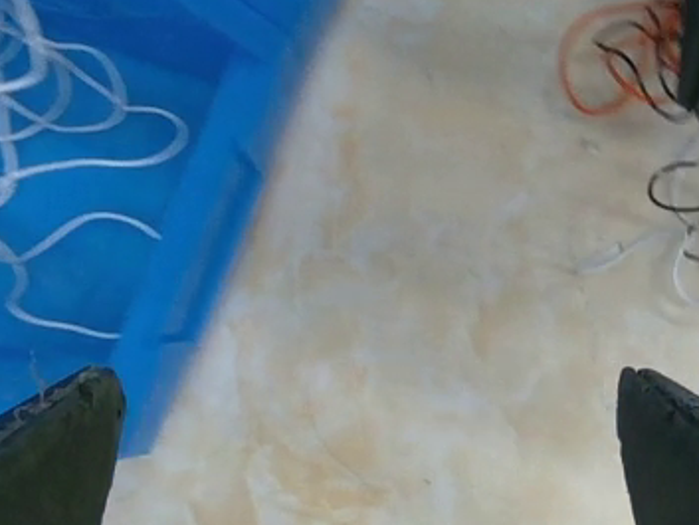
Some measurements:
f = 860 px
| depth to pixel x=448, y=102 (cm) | 33 |
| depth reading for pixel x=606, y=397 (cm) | 31 |
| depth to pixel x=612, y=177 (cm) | 32 |
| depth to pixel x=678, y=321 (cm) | 31 |
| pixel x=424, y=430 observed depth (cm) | 32 |
